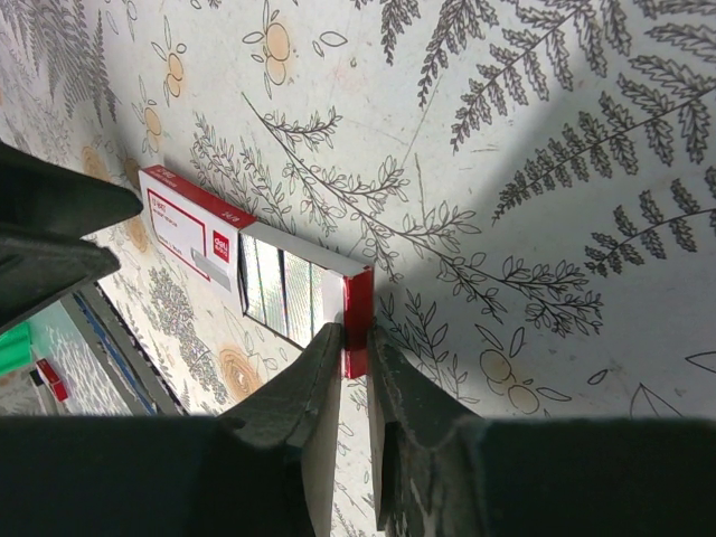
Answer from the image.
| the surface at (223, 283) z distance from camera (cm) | 18.6 |
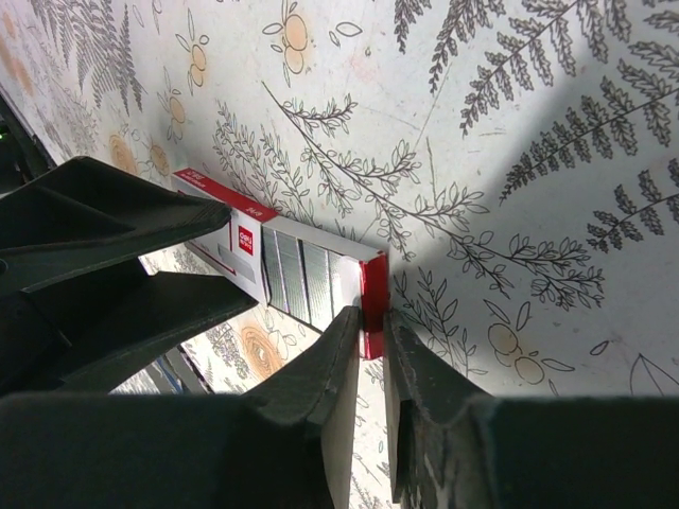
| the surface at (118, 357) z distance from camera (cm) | 19.2 |
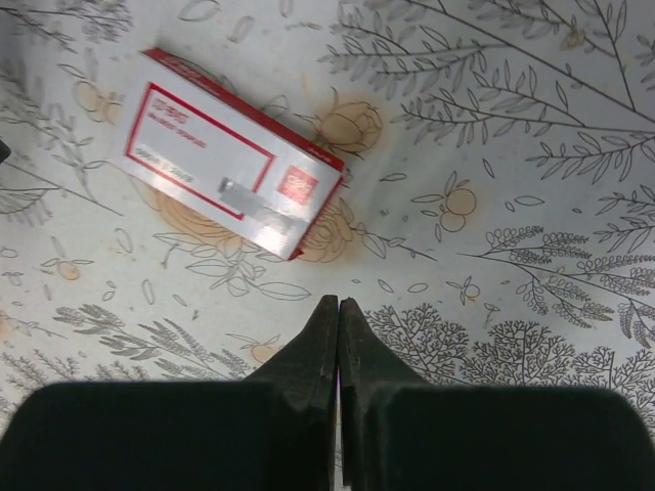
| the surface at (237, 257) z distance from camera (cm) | 17.1 |
